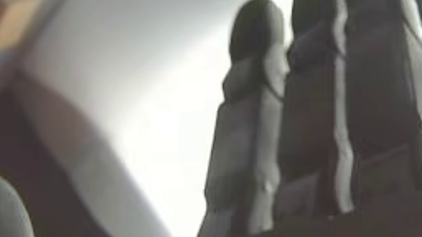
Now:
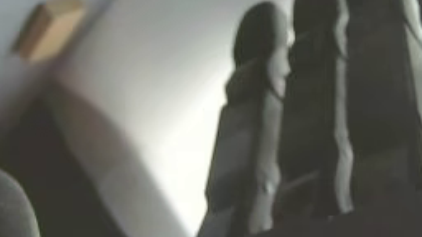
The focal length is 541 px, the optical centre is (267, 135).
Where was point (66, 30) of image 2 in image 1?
[24, 18]
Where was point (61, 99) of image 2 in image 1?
[29, 90]
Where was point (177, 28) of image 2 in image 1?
[140, 13]
